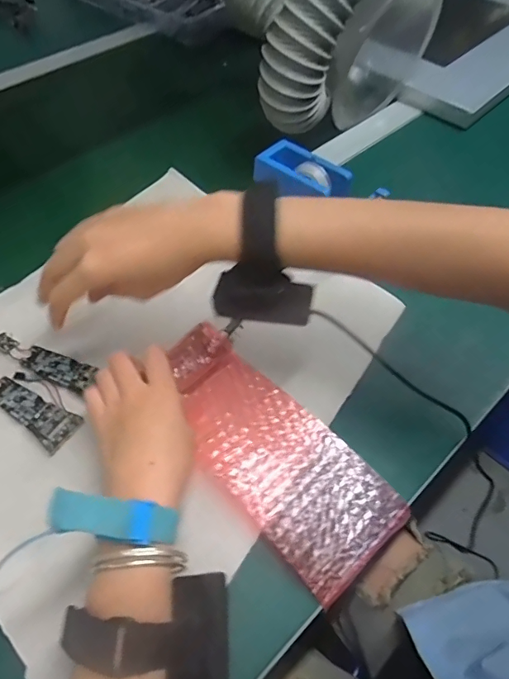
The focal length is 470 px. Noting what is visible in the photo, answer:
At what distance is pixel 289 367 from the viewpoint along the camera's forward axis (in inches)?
15.98

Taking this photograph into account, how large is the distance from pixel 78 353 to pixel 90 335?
1.9 centimetres

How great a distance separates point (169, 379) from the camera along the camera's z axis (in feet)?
1.12

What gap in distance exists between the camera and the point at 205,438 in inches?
13.84

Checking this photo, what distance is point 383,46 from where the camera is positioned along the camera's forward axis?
0.67 metres

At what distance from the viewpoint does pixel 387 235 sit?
0.967ft

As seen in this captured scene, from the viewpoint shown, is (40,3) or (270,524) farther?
(40,3)

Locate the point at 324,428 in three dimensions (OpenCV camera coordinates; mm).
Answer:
(54, 70, 369)

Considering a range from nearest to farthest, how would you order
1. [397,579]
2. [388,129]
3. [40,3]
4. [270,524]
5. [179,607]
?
[179,607] < [270,524] < [397,579] < [388,129] < [40,3]

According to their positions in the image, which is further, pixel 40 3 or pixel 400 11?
pixel 40 3

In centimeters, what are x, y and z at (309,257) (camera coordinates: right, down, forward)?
(3.7, -5.5, 31.8)

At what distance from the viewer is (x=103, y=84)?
0.70 metres

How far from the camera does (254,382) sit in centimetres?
39.0

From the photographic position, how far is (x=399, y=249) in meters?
0.30

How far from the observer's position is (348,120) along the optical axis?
60.1 cm

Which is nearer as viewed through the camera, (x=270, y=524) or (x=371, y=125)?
(x=270, y=524)

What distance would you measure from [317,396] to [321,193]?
0.19 metres

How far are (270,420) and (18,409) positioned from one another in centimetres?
20.2

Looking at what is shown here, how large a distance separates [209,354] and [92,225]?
0.438 feet

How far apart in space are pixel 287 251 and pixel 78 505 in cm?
20.3

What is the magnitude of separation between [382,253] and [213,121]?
496mm

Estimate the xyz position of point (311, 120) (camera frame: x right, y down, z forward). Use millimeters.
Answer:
(64, -249, 538)

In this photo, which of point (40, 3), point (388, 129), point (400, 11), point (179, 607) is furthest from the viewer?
point (40, 3)
